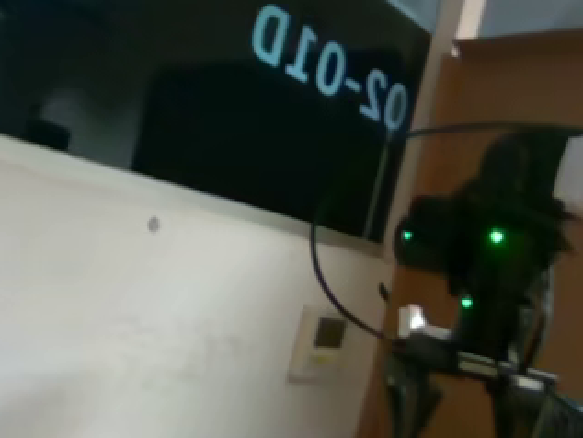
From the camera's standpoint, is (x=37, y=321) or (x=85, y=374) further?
(x=85, y=374)

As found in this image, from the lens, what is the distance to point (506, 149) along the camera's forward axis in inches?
20.02

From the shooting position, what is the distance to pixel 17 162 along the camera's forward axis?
61.4cm

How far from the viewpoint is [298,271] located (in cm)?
98.6

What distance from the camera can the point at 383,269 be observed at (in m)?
1.17

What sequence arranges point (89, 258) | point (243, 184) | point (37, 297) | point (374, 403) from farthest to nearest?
point (374, 403) → point (243, 184) → point (89, 258) → point (37, 297)

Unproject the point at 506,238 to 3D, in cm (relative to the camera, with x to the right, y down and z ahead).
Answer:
(17.0, 1.6, 51.2)

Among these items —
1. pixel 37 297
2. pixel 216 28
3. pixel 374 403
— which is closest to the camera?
pixel 37 297

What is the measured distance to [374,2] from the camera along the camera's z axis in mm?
1064

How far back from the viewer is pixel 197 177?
2.677 feet

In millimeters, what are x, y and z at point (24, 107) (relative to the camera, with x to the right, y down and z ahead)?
(-293, -123, 624)

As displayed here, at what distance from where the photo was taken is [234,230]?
2.846 feet

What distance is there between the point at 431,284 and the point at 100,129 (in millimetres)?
690

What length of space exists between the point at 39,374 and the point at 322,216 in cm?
53.2

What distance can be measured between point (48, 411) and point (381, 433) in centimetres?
67.0

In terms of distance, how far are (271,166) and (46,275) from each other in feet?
1.28

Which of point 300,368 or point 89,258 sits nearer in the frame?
point 89,258

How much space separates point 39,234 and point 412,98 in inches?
30.89

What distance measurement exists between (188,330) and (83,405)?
178mm

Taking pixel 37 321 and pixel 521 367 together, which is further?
pixel 37 321

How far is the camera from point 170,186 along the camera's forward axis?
2.539 ft

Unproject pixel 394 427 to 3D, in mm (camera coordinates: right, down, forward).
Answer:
(84, 175, 515)

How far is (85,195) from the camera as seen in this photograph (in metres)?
0.68
